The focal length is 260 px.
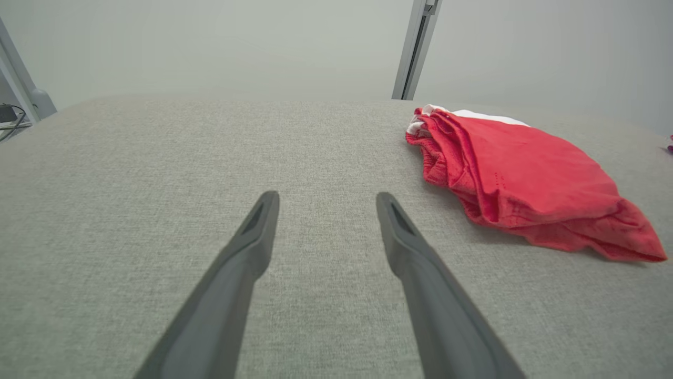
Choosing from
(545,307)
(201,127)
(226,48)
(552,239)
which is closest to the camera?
(545,307)

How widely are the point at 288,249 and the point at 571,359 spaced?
6.86 inches

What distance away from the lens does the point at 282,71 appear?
665mm

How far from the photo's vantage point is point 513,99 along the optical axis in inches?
29.36

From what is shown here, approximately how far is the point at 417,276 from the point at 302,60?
0.680 meters

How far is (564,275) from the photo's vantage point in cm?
17.3

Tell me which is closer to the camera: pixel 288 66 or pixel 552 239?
pixel 552 239

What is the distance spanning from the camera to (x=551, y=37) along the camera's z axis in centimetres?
64.8

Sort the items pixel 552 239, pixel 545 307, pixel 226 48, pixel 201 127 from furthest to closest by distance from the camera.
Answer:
pixel 226 48 > pixel 201 127 > pixel 552 239 > pixel 545 307

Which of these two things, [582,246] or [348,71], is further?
[348,71]

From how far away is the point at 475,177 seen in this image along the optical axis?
18.7 centimetres

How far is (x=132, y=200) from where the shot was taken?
194 mm

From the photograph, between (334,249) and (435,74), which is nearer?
(334,249)

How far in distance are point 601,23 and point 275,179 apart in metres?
0.932

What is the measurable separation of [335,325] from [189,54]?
0.718 metres

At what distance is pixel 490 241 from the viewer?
0.190 m

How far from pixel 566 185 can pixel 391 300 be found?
157 mm

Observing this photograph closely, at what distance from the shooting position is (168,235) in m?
0.174

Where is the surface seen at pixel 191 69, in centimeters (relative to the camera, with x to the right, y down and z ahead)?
(-36.4, -28.4, 64.7)

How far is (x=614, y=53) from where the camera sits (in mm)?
665

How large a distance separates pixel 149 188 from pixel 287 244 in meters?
0.127

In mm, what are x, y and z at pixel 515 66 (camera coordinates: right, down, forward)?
(492, -315, 693)

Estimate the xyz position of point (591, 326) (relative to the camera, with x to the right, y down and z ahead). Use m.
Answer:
(0.156, 0.088, 0.149)
